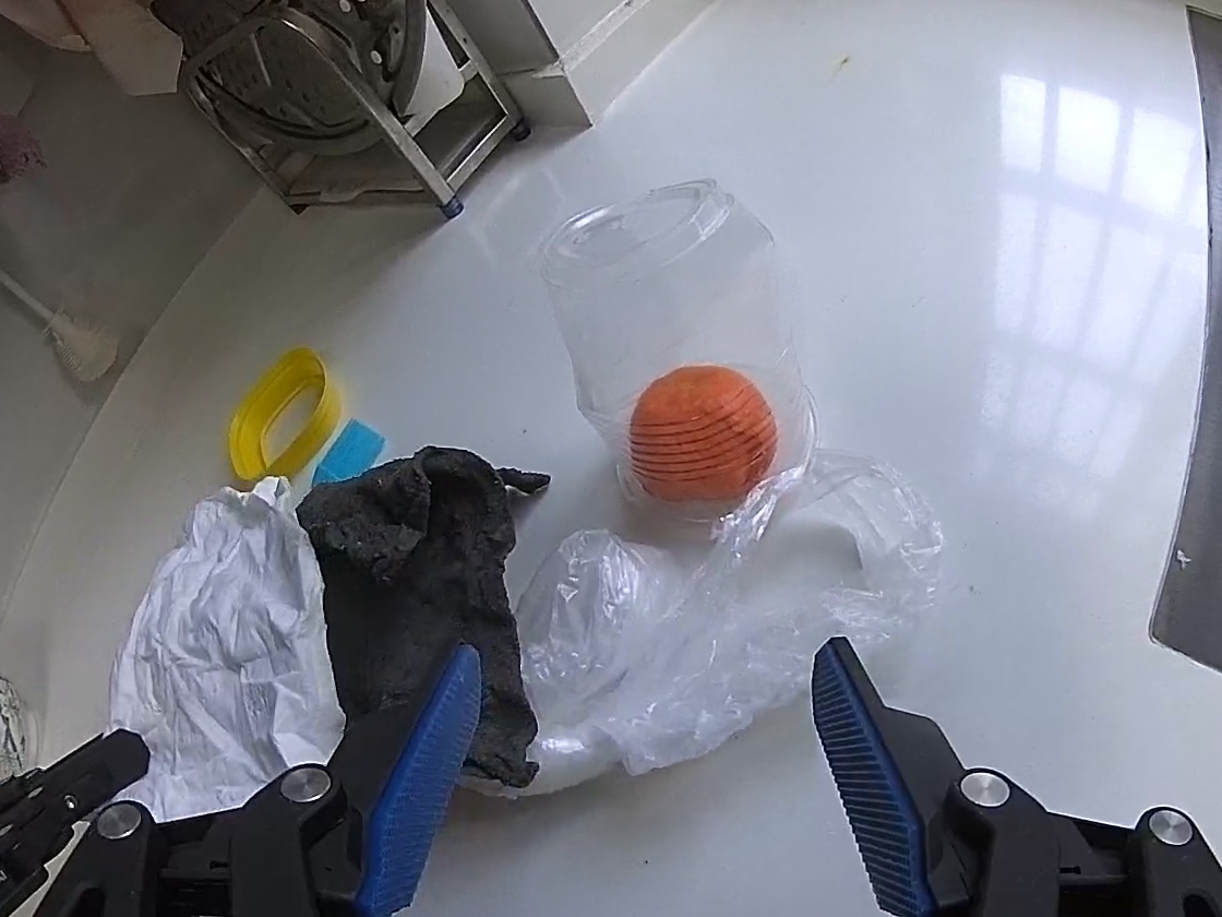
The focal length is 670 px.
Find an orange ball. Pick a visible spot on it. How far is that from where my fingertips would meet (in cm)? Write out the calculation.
Where the fingertips would meet: pixel (651, 683), depth ≈ 12.9 cm
Orange ball: pixel (698, 423), depth ≈ 19.1 cm
Ahead = object depth - fingertip depth = 19.1 - 12.9 = 6.2 cm
Right of the fingertips ≈ 1.4 cm
Down from the fingertips ≈ -5.8 cm
Straight-line distance = sqrt(ahead^2 + right^2 + down^2) = sqrt(6.2^2 + 1.4^2 + (-5.8)^2) = 8.6 cm
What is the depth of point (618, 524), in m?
0.226
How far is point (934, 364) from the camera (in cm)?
20.9
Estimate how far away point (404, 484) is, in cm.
18.1
